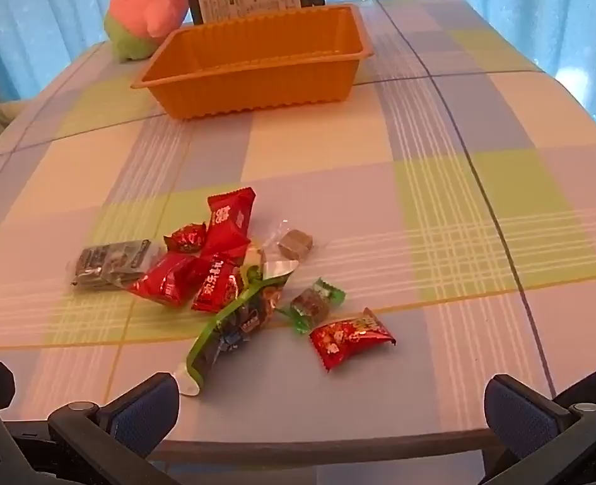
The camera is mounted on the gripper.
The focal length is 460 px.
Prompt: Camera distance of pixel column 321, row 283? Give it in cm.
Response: Approximately 32.5 cm

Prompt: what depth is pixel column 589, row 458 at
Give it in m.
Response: Approximately 0.063 m

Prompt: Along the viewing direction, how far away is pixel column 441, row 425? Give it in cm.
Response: Approximately 25.1 cm

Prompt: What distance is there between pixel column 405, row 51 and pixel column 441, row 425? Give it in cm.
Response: Approximately 54.4 cm

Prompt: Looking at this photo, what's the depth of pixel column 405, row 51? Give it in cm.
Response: Approximately 63.1 cm

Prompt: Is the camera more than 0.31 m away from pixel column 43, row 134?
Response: Yes

